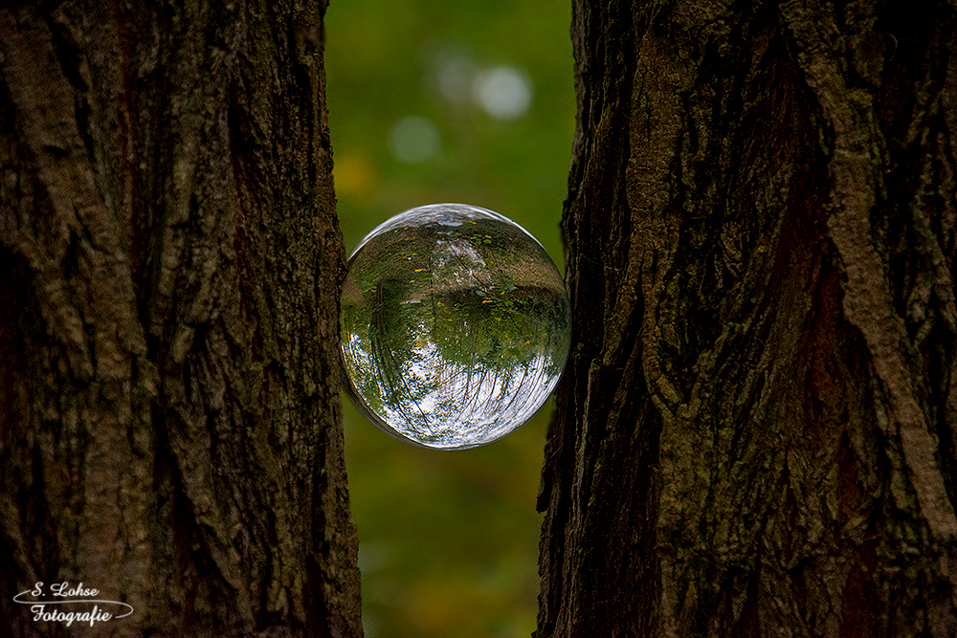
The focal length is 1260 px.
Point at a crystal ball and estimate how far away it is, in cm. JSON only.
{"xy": [453, 326], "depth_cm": 40.4}
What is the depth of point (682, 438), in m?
0.399
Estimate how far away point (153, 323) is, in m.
0.365
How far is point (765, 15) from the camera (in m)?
0.402
